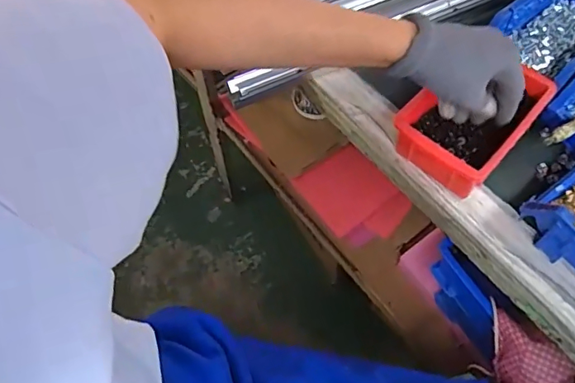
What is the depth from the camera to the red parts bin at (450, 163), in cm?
48.5
